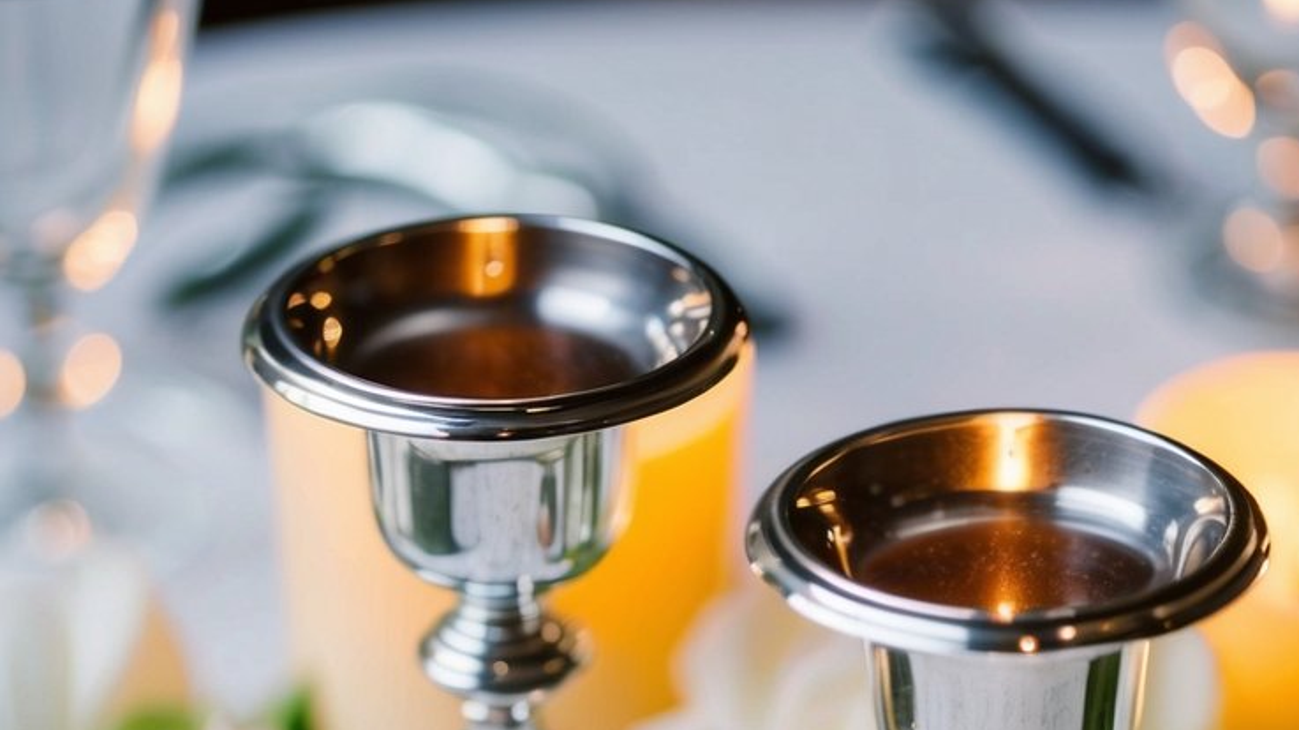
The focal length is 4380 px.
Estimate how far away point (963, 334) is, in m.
0.927
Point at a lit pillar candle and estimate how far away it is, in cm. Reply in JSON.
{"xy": [399, 609], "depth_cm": 69.3}
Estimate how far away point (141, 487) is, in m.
0.910
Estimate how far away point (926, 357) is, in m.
0.916
